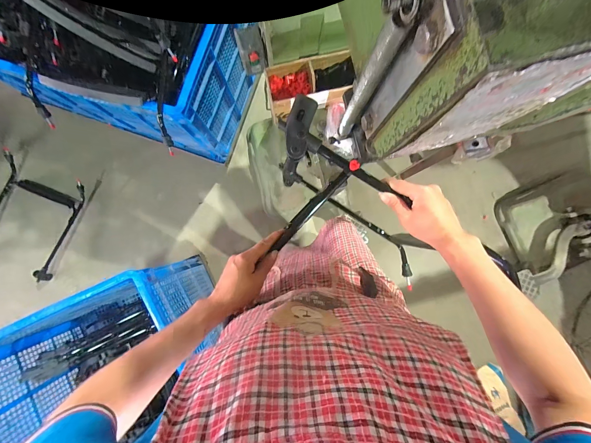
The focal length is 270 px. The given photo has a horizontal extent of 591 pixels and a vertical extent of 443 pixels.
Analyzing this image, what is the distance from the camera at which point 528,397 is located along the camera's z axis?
314 mm

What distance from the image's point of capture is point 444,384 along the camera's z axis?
207 millimetres

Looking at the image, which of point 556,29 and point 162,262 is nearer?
point 556,29

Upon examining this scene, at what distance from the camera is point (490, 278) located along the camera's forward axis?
35.0 cm

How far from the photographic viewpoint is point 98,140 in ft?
4.463

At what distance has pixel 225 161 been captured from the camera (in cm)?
131.5

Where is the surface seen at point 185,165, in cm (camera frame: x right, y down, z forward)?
(-56.7, -29.0, 140.9)

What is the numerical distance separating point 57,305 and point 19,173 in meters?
1.031

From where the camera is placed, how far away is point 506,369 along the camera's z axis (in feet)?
1.100

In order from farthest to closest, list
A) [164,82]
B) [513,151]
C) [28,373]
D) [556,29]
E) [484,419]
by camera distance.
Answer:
1. [513,151]
2. [28,373]
3. [164,82]
4. [484,419]
5. [556,29]

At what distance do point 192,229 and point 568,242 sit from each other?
1779 millimetres

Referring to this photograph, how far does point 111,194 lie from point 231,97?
81.0cm

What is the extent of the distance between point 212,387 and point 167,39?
2.794 ft

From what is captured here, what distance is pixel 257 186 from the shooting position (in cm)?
137.7

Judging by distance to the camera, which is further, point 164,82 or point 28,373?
point 28,373

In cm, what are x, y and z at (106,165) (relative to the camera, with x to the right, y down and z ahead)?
(-96.0, -28.5, 139.1)

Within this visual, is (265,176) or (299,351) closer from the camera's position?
(299,351)

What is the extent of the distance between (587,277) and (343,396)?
188.0 centimetres

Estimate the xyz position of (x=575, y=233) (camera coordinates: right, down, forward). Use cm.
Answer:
(128.7, 5.5, 125.6)

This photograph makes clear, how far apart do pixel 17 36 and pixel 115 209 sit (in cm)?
79.3

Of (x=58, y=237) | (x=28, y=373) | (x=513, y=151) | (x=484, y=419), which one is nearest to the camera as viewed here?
(x=484, y=419)

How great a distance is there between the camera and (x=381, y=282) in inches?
21.94

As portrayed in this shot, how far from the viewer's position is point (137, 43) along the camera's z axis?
75.4cm
